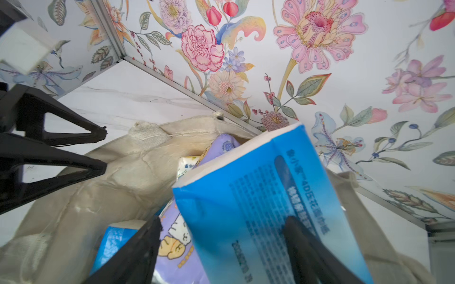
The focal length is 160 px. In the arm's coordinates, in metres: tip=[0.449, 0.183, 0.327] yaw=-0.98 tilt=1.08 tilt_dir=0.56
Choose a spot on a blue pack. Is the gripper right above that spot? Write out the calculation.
Blue pack: pixel (246, 197)
Spot straight below the gripper: (223, 226)
Offset right in the image: about 0.011 m
Offset up in the image: about 0.012 m
Image right, in the arm's axes = (cos(yaw), sin(yaw)) = (cos(-0.98), sin(-0.98)) = (0.557, -0.830)
Image up, in the arm's axes = (-sin(yaw), cos(yaw)) = (0.830, 0.557)
Move = offset right * image right + offset up * image up = 0.011 * (0.557, -0.830) + 0.012 * (0.830, 0.557) = (0.016, -0.002) m
Goal = tip + move = (0.449, 0.183) + (0.016, -0.002) = (0.465, 0.181) m
Distance to move = sqrt(0.016^2 + (-0.002)^2) = 0.016 m
Lined up (within 0.02 m)? 0.016 < 0.02, so yes
